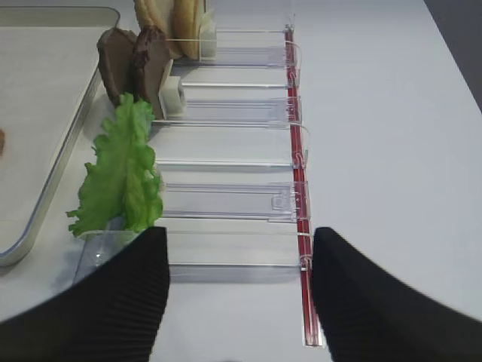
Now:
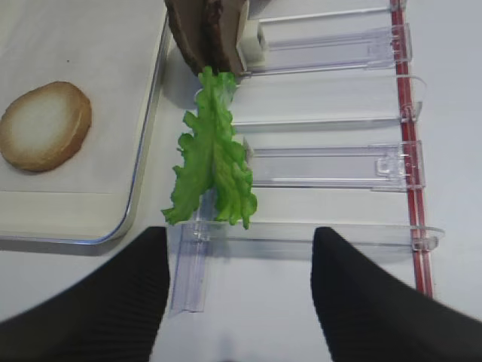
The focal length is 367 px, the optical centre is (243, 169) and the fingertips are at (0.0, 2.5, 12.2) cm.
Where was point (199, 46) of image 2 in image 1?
[124, 88]
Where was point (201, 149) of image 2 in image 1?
[114, 153]
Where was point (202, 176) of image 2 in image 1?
[112, 188]
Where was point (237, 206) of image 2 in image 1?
[143, 214]
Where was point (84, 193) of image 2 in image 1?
out of view
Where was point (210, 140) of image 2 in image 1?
[124, 156]
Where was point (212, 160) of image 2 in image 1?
[125, 181]
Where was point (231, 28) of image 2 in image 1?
[155, 79]
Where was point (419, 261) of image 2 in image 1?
[305, 280]
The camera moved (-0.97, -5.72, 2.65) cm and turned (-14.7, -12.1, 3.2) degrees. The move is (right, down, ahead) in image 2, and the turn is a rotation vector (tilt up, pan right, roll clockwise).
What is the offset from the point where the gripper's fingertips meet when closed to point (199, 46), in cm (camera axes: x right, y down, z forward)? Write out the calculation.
Match in image 1: (124, 88)
Lens distortion: small
With the camera's turn undone = (124, 88) rotated by (14.7, 12.1, -3.2) degrees = (192, -7)
Parallax in y = -7 − 46 = -53 px
Pixels from centre = -7 − 169 = -176 px
Depth = (focal length × move down − pixels from centre × move ahead) ÷ parallax = (367 × (-5.72) − (-176) × 2.65) ÷ (-53) = (-2099.24 − (-466.4)) ÷ (-53) = -1632.84 ÷ (-53) = 30.8 cm
Right of the camera = (x − centre x) × depth ÷ focal length = (199 − 243) × 30.8 ÷ 367 = -3.7 cm
Down from the camera = (y − centre y) × depth ÷ focal length = (46 − 169) × 30.8 ÷ 367 = -10.3 cm
Offset = (right, down, depth) − fingertips = (-3.7, -10.3, 30.8) − (0.0, 2.5, 12.2) = (-3.7, -12.8, 18.6) cm
Between the fingers? no
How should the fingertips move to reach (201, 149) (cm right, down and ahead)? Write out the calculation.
Match in image 1: (114, 153)
Lens distortion: small
With the camera's turn undone = (114, 153) rotated by (14.7, 12.1, -3.2) degrees = (190, 64)
Parallax in y = 64 − 149 = -85 px
Pixels from centre = 64 − 169 = -105 px
Depth = (focal length × move down − pixels from centre × move ahead) ÷ parallax = (367 × (-5.72) − (-105) × 2.65) ÷ (-85) = (-2099.24 − (-278.25)) ÷ (-85) = -1820.99 ÷ (-85) = 21.4 cm
Right of the camera = (x − centre x) × depth ÷ focal length = (201 − 243) × 21.4 ÷ 367 = -2.4 cm
Down from the camera = (y − centre y) × depth ÷ focal length = (149 − 169) × 21.4 ÷ 367 = -1.2 cm
Offset = (right, down, depth) − fingertips = (-2.4, -1.2, 21.4) − (0.0, 2.5, 12.2) = (-2.4, -3.7, 9.2) cm
Between the fingers? no
